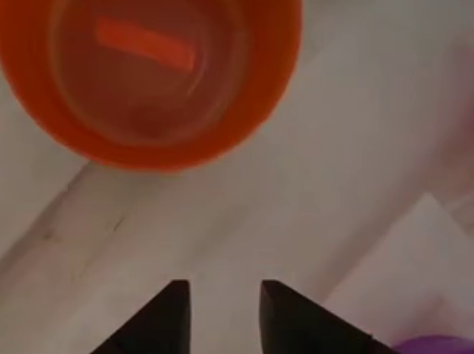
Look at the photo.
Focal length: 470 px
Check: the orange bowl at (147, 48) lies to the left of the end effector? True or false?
True.
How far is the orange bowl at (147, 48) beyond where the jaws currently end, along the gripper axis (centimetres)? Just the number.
14.2
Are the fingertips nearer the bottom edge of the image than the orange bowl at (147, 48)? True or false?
True.
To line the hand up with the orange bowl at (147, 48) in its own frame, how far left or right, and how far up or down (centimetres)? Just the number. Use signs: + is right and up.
(-2.9, 5.9)
